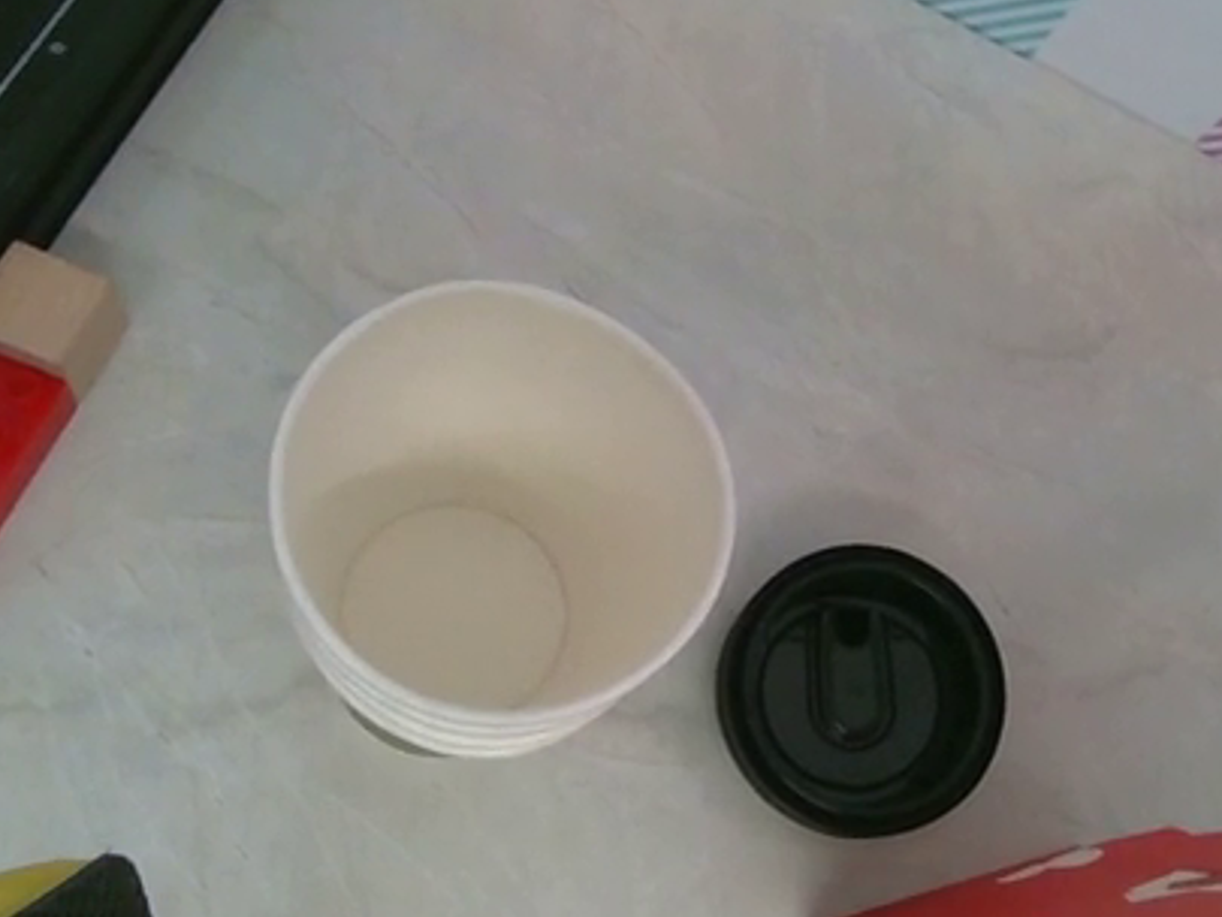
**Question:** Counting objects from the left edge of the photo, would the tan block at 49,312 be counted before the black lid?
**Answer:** yes

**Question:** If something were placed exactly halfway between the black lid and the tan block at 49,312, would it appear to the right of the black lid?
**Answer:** no

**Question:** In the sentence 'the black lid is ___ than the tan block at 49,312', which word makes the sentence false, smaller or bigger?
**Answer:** smaller

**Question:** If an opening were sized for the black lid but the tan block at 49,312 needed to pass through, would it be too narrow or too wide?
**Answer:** too wide

